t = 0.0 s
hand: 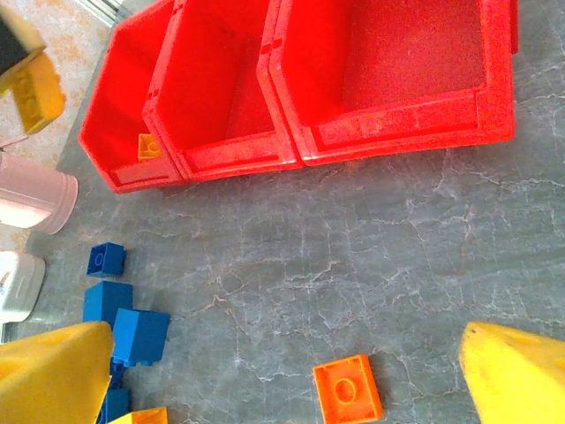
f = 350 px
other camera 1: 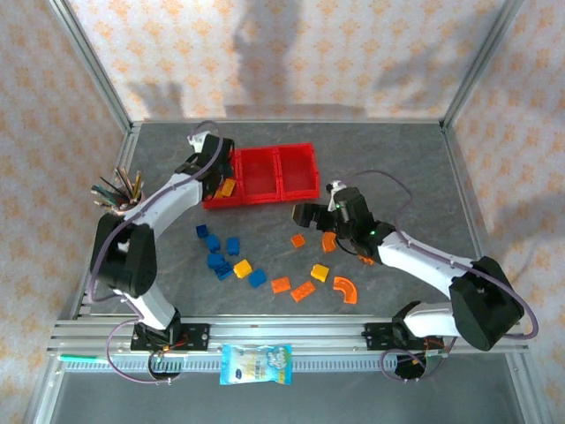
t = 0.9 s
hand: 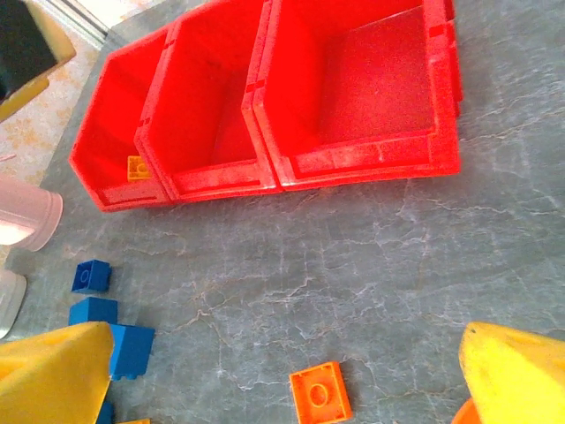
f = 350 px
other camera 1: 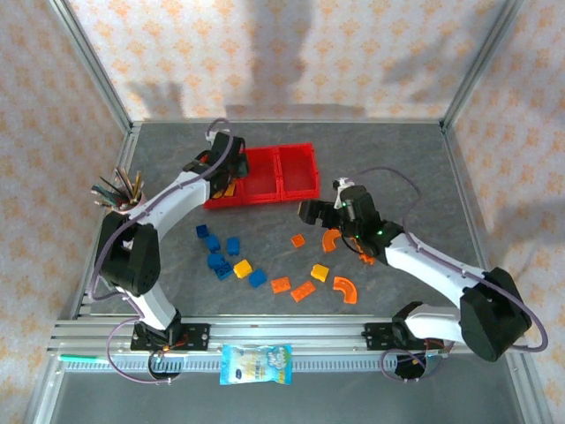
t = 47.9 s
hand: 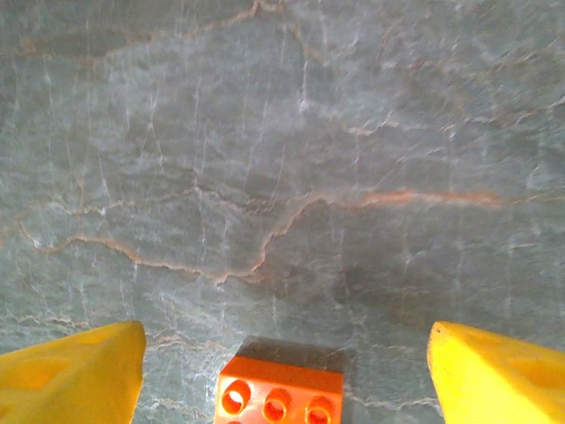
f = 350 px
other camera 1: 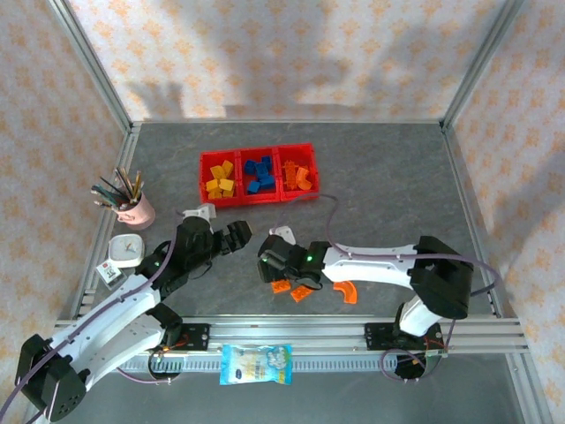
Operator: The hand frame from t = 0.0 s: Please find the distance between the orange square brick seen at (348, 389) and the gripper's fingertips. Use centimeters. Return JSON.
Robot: {"answer_cm": 12.3}
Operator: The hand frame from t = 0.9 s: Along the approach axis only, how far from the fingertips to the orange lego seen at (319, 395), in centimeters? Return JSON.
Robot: {"answer_cm": 7.2}
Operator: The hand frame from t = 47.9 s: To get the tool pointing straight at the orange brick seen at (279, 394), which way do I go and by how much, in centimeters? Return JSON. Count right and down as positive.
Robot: {"right_cm": -0.3, "down_cm": 4.5}
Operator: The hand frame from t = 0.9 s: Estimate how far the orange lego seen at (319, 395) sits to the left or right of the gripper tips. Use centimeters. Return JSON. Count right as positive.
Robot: {"right_cm": 2.1}
